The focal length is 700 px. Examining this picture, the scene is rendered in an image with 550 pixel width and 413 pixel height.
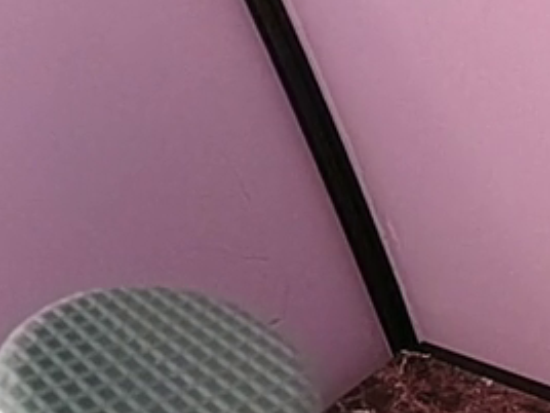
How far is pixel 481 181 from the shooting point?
0.67 meters

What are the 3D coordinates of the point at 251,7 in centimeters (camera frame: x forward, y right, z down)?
(79.7, -2.5, -23.1)

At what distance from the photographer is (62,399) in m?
0.06

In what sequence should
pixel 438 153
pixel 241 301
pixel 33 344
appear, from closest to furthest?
pixel 33 344 → pixel 438 153 → pixel 241 301

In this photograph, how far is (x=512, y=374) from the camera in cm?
74.7

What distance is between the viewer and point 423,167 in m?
0.74

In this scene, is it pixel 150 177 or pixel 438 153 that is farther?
pixel 150 177

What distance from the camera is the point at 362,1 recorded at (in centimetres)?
68.7

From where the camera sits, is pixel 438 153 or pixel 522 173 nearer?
pixel 522 173

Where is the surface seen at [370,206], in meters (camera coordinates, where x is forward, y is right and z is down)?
(0.861, 0.117, -0.001)

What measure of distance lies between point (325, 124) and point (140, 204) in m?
0.24

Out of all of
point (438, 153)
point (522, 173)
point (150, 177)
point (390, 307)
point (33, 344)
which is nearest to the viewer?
point (33, 344)

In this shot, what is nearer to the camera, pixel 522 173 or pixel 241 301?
pixel 522 173

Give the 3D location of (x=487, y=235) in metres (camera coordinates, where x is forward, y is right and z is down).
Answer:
(0.701, 0.218, 0.026)

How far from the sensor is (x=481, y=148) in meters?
0.65

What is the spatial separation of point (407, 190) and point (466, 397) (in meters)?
0.24

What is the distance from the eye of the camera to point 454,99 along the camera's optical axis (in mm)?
644

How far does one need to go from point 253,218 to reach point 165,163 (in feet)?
0.42

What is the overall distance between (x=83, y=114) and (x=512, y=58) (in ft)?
1.40

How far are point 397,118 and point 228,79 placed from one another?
199 mm

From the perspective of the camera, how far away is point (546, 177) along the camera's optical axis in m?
0.59

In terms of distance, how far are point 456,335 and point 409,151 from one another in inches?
9.81

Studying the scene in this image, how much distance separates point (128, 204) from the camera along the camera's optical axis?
2.449ft
